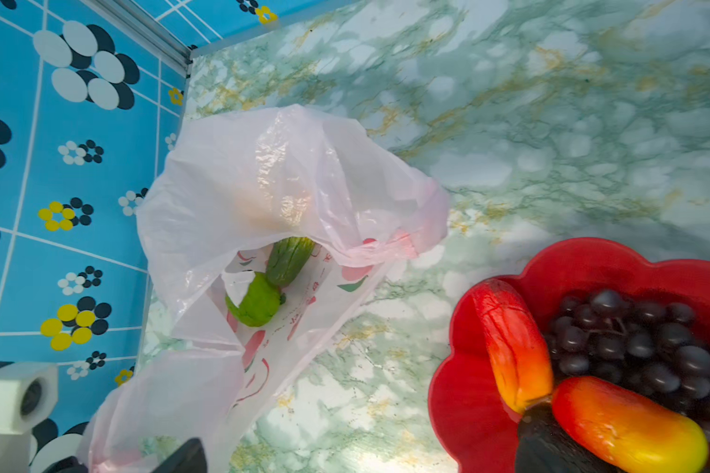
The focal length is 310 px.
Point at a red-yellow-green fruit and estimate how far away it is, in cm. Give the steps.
Pixel: (639, 436)
Edge pixels: (612, 463), (644, 397)
Apparent span = √((644 - 612)² + (463 - 397)²) = 73 px
Real span ≈ 4.5 cm
Distance = focal length · real span / apparent span = 310 · 4.5 / 73 = 19.1 cm
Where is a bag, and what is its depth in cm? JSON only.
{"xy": [269, 175], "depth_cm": 29.1}
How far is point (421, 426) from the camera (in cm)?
33.6
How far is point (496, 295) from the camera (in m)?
0.26
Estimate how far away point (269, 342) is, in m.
0.39
